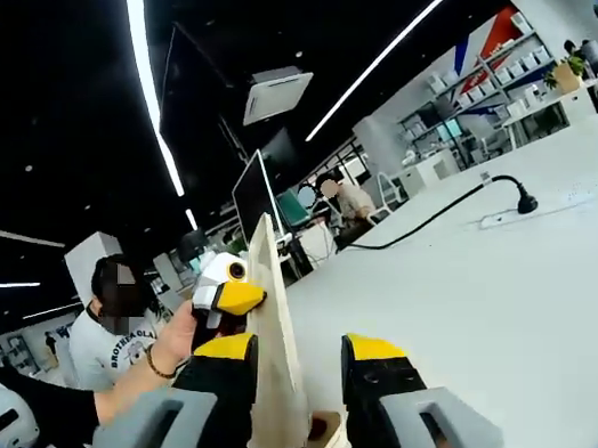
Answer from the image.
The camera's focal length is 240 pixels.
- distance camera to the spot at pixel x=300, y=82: 3067 mm
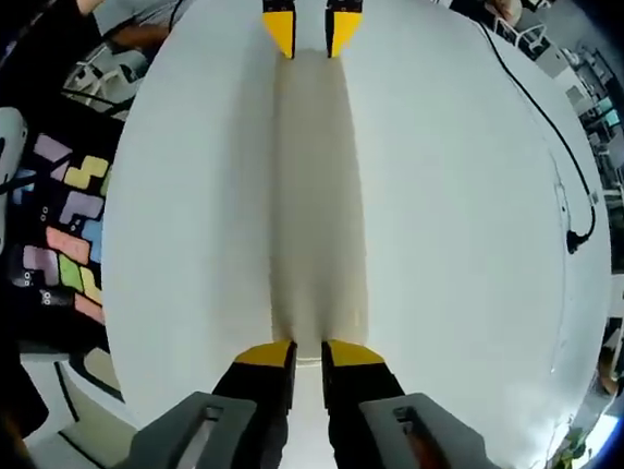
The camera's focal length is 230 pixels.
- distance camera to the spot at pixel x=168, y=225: 153 mm
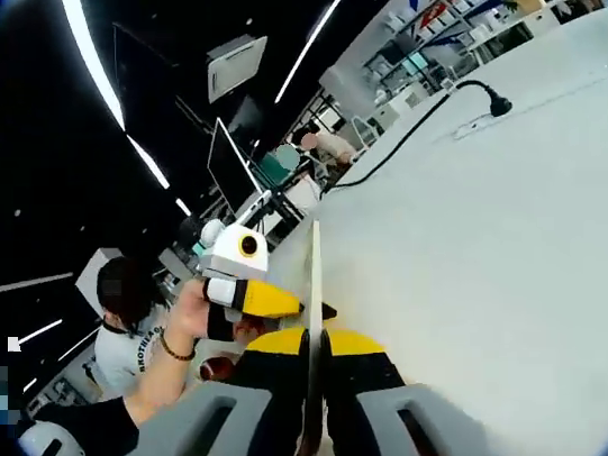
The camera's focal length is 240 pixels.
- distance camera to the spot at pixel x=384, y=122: 3275 mm
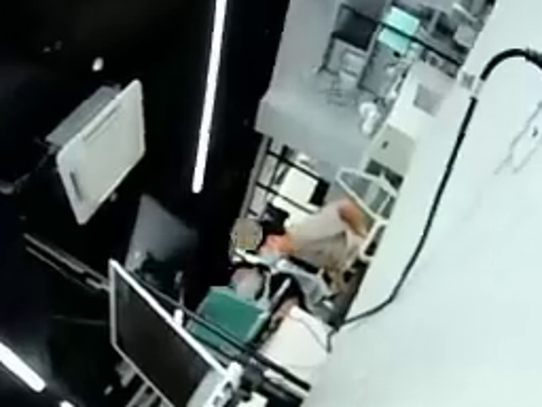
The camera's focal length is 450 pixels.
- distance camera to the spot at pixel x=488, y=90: 545 mm
